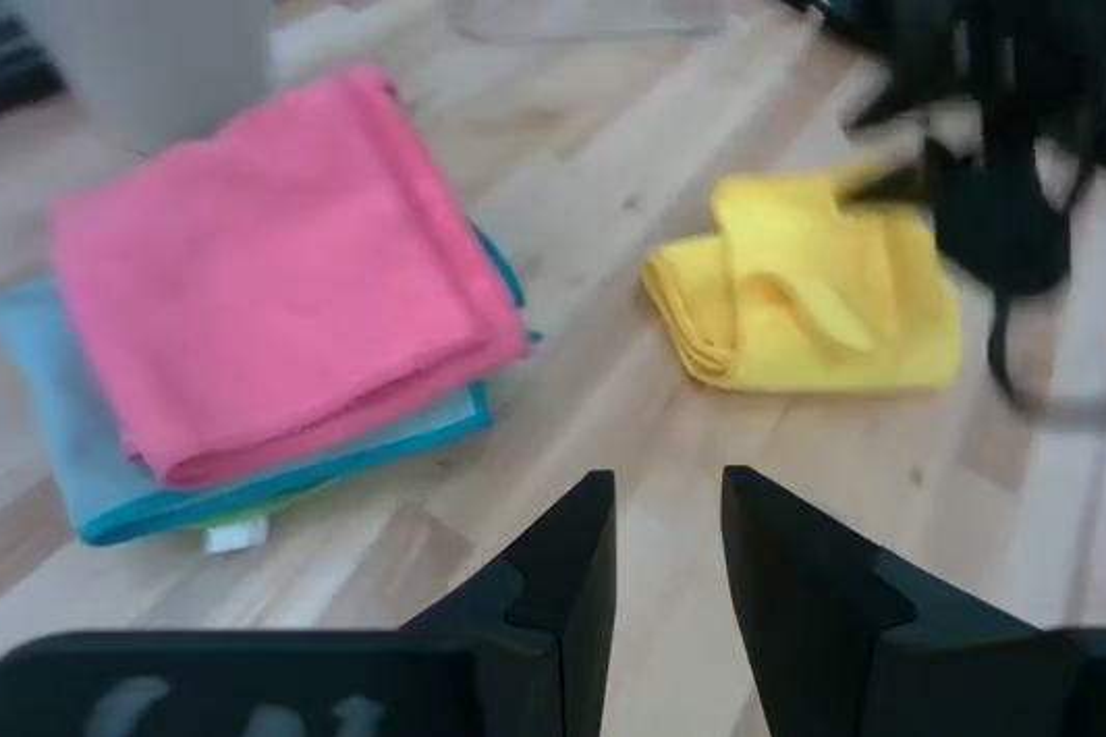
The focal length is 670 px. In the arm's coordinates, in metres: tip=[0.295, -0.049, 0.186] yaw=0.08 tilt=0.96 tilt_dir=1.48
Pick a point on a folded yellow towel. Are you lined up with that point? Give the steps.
Folded yellow towel: pixel (816, 312)
Going straight down, the gripper lands at: (514, 694)
Error right in the picture ~ 0.135 m
Error up in the picture ~ 0.178 m
Picture right, in the arm's axes = (cos(yaw), sin(yaw)) = (cos(0.08), sin(0.08)) = (0.997, 0.080)
Picture up, in the arm's axes = (-sin(yaw), cos(yaw)) = (-0.080, 0.997)
Move = error right * picture right + error up * picture up = 0.135 * (0.997, 0.080) + 0.178 * (-0.080, 0.997) = (0.120, 0.188) m
New position = tip + move = (0.295, -0.049) + (0.120, 0.188) = (0.415, 0.139) m
Length of the move = sqrt(0.120**2 + 0.188**2) = 0.223 m
Lined up (within 0.02 m)? 0.223 >= 0.02, so no
